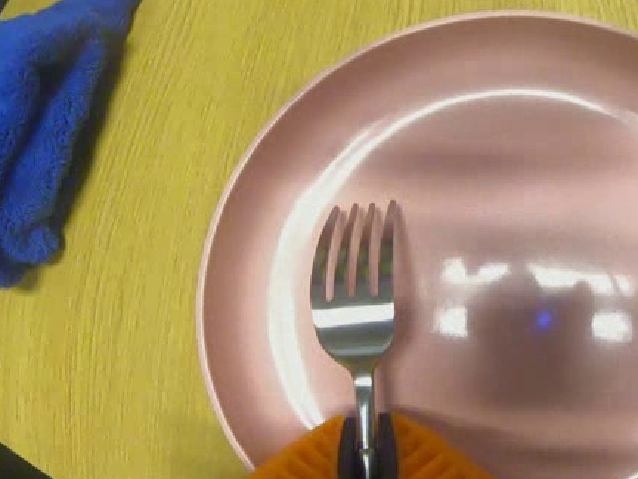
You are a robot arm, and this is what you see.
Q1. Camera-to-blue cloth @ (12, 133) range?
A1. 0.183 m

Q2. Quick one: depth of the fork @ (356, 281)?
A2. 0.145 m

Q3. Could you figure out which of the point at (400, 198) and the point at (451, 453) is farther away?
A3. the point at (400, 198)

Q4. Depth ordering question: the point at (402, 37) in front of the point at (24, 52) relative to the camera? (yes/no)
A4. yes

Q5. Give me the direct distance from the fork @ (356, 281) to the blue cloth @ (12, 133).
A5. 0.175 m

Q6. how far between the point at (426, 240) and the point at (402, 37)
A6. 0.081 m

